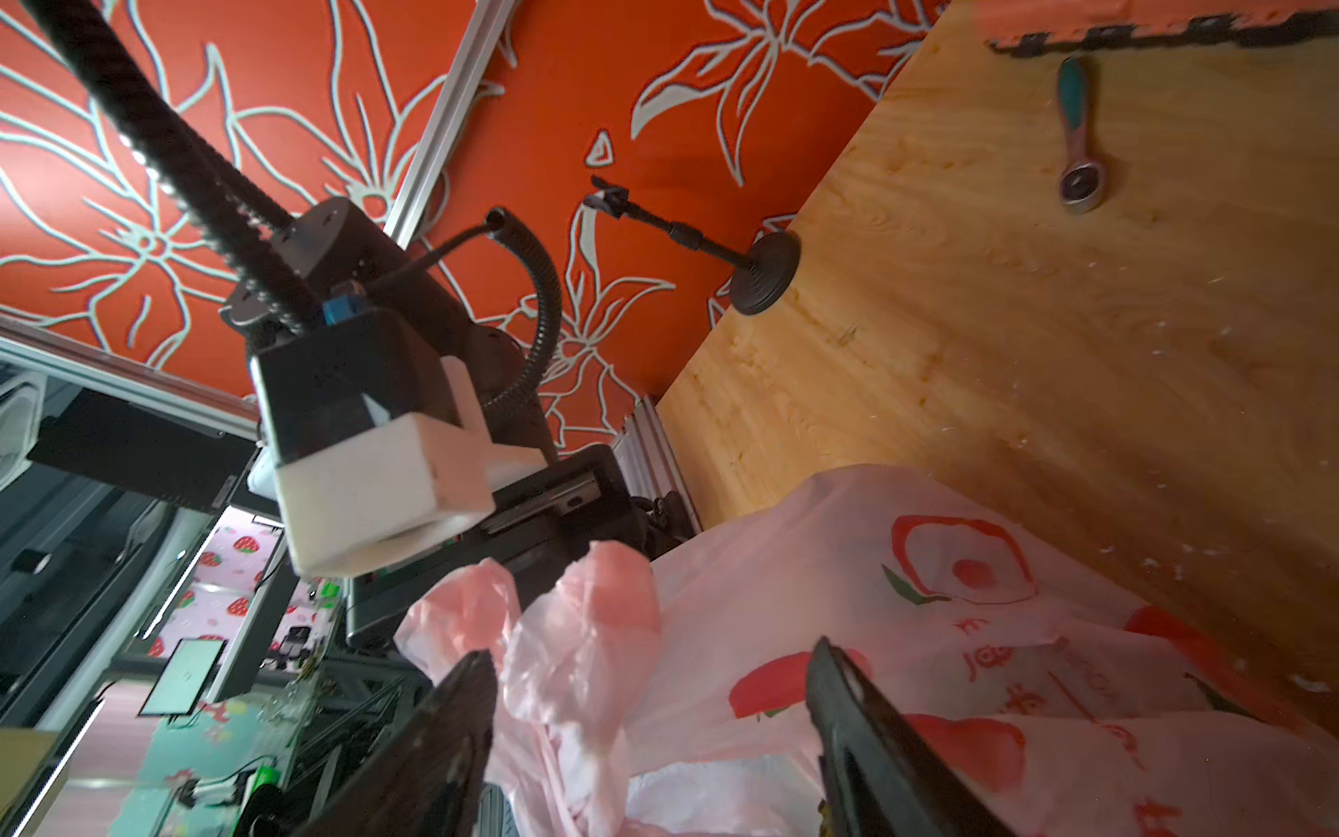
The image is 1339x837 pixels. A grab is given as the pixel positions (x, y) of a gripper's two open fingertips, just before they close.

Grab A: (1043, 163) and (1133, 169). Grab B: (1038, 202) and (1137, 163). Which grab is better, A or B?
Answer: B

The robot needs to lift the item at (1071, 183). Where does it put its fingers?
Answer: [[1047, 195], [1128, 165]]

